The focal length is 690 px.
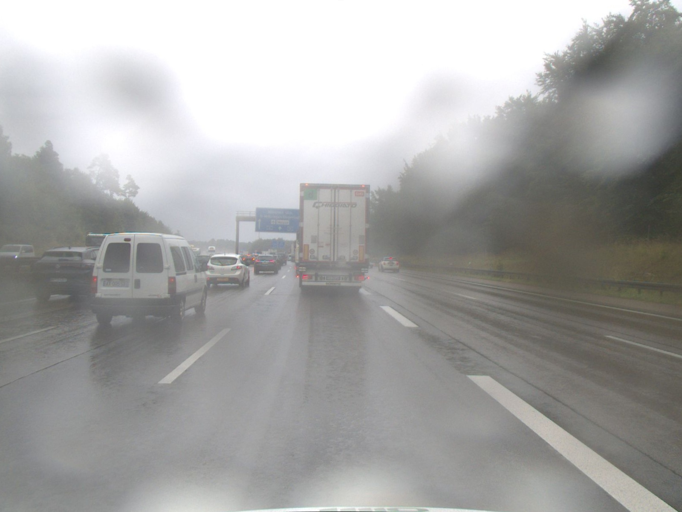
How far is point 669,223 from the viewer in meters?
43.6

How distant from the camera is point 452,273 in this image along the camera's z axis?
221ft

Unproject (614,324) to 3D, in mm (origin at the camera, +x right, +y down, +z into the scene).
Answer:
(6322, 1518, 15973)

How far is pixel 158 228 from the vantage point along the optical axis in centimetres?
1379

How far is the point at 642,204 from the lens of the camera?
47192 mm

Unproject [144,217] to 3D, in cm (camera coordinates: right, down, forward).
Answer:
(-393, -72, 1372)

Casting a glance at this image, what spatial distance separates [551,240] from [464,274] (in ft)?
27.7

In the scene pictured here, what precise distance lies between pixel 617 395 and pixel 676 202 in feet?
125

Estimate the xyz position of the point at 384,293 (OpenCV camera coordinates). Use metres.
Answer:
(1.61, 1.32, 25.32)

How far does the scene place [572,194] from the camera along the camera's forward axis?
61252 millimetres

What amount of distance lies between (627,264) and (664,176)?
13.0 metres

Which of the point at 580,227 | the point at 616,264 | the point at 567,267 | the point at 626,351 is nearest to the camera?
the point at 626,351

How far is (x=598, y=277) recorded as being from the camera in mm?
37521

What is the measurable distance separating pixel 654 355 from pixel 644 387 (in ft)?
10.4

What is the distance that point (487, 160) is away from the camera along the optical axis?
73.7 meters

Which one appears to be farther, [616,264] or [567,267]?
[567,267]

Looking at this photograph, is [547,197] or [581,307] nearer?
[581,307]

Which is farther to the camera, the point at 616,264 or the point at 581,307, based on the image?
the point at 616,264

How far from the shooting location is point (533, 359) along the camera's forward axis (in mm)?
10165

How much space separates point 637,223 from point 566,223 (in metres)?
13.7

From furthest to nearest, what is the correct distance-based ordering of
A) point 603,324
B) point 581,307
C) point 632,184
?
point 632,184, point 581,307, point 603,324

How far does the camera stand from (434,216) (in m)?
24.9

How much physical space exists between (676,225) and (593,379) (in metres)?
37.6
